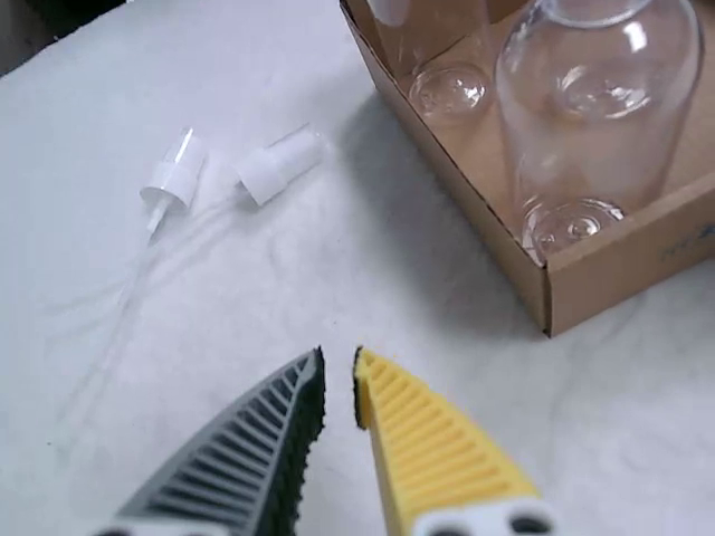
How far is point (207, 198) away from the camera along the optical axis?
0.28 metres

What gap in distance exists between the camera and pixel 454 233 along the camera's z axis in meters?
0.21

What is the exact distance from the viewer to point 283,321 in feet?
0.73

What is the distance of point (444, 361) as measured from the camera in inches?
7.35

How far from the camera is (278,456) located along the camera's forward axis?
94 millimetres

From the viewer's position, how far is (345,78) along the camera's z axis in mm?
279

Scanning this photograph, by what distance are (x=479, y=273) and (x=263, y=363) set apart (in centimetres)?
9.8

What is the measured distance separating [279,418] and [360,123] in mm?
189

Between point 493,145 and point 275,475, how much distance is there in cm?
18.3

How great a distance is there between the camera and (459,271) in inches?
7.88

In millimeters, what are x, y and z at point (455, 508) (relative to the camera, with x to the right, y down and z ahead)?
(16, 39, 83)

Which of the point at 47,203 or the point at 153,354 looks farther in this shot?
the point at 47,203

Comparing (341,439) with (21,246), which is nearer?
(341,439)

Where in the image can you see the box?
(492, 230)

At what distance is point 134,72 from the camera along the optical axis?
14.53 inches

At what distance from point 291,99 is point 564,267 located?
20.7cm

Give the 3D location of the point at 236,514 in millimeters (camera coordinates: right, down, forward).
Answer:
(-19, 39, 81)

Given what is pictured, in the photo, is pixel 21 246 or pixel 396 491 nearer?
pixel 396 491
